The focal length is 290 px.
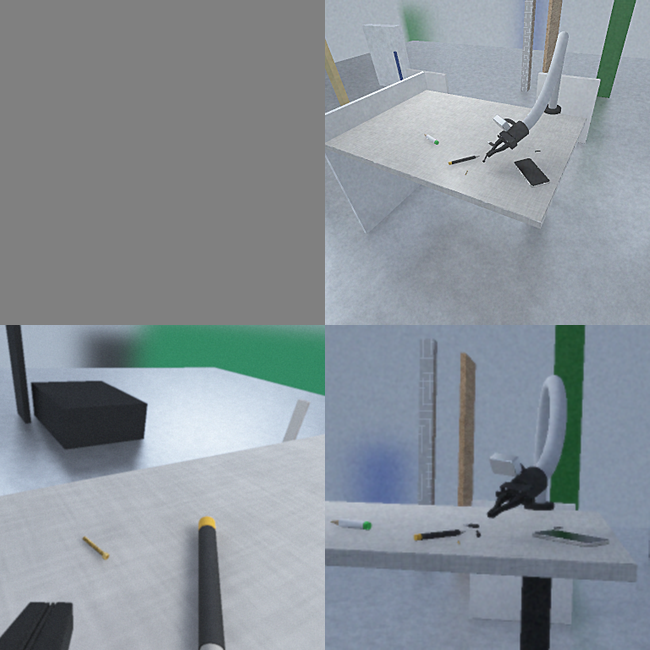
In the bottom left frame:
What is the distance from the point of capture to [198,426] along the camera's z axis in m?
2.531

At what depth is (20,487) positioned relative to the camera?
136.2cm

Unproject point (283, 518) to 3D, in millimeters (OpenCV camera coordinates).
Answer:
(102, 27, 259)

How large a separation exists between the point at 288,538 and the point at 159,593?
4.77 inches

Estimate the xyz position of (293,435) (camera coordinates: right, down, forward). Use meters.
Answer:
(0.967, -0.380, 2.311)

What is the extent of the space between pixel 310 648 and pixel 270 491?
169 mm

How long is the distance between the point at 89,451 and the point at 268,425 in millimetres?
1740

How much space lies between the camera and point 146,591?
16.9 centimetres

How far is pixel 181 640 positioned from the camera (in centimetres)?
14.5

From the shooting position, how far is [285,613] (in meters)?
0.170

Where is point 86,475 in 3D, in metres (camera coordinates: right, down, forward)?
(-0.410, -0.063, 1.549)

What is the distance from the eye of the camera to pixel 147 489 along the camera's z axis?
0.273 m

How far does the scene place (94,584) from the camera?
0.549 ft

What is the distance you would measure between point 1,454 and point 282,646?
181.0 centimetres

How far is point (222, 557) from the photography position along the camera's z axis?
8.06 inches

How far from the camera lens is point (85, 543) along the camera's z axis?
197mm
